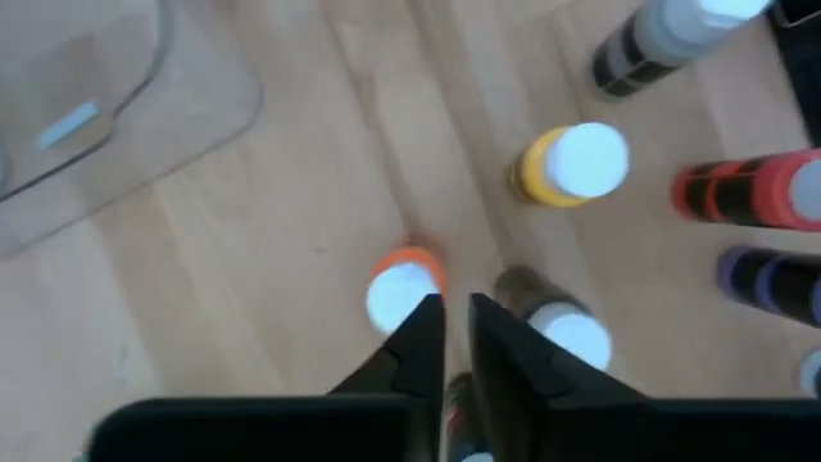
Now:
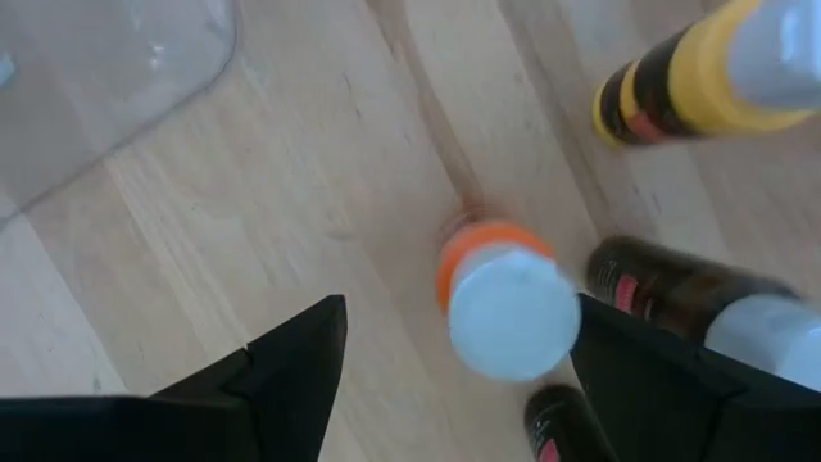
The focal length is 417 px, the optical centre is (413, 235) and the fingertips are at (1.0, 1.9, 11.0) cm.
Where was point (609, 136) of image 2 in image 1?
[511, 196]
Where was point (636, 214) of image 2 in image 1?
[531, 252]
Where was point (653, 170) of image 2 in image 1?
[543, 223]
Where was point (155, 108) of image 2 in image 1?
[196, 149]
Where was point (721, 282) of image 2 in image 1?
[546, 294]
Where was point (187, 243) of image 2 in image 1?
[209, 244]
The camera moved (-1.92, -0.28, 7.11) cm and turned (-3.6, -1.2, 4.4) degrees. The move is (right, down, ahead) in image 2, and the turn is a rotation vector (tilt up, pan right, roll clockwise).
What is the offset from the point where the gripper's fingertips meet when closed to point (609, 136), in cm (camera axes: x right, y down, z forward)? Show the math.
Same point in image 1: (511, 196)
Lens distortion: small
Without the rotation = (511, 196) rotated by (3.6, 1.2, -4.4) degrees = (517, 161)
Shift in x = 517 - 609 = -92 px
Pixels from centre = 517 - 413 = 104 px
Depth = (focal length * move right - pixels from centre * move ahead) / shift = (417 * (-1.92) - 104 * 7.11) / (-92) = (-800.64 - 739.44) / (-92) = -1540.08 / (-92) = 16.7 cm
Right of the camera = (x - centre x) * depth / focal length = (609 - 413) * 16.7 / 417 = 7.8 cm
Down from the camera = (y - centre y) * depth / focal length = (136 - 235) * 16.7 / 417 = -4.0 cm
Offset = (right, down, depth) - fingertips = (7.8, -4.0, 16.7) - (1.0, 1.9, 11.0) = (6.8, -5.9, 5.7) cm
Between the fingers? no
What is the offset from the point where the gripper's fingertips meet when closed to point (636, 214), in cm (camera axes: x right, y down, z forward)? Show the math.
Same point in image 1: (531, 252)
Lens distortion: small
Without the rotation = (531, 252) rotated by (3.6, 1.2, -4.4) degrees = (540, 216)
Shift in x = 540 - 636 = -96 px
Pixels from centre = 540 - 413 = 127 px
Depth = (focal length * move right - pixels from centre * move ahead) / shift = (417 * (-1.92) - 127 * 7.11) / (-96) = (-800.64 - 902.97) / (-96) = -1703.61 / (-96) = 17.7 cm
Right of the camera = (x - centre x) * depth / focal length = (636 - 413) * 17.7 / 417 = 9.5 cm
Down from the camera = (y - centre y) * depth / focal length = (214 - 235) * 17.7 / 417 = -0.9 cm
Offset = (right, down, depth) - fingertips = (9.5, -0.9, 17.7) - (1.0, 1.9, 11.0) = (8.5, -2.8, 6.7) cm
Between the fingers? no
